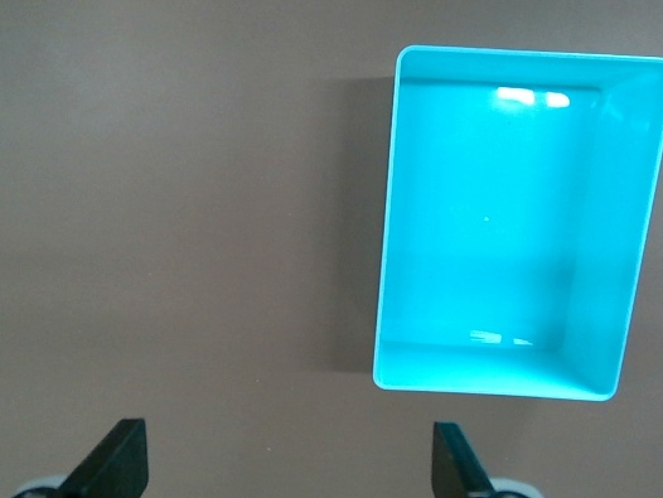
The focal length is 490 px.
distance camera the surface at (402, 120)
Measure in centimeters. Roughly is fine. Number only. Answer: 53
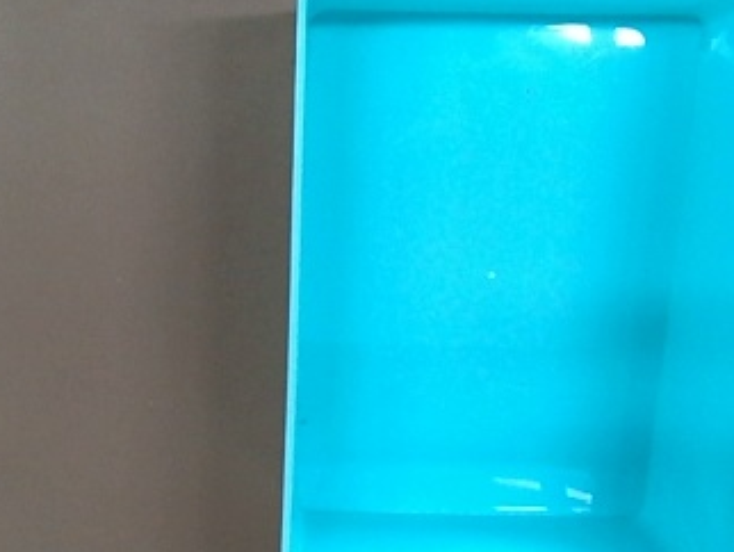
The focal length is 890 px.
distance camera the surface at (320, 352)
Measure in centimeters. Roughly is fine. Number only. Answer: 53
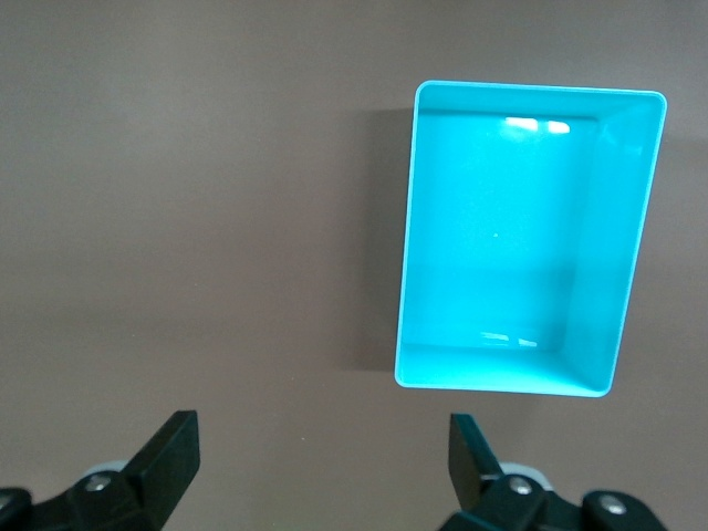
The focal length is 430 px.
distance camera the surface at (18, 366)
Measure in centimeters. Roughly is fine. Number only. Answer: 60
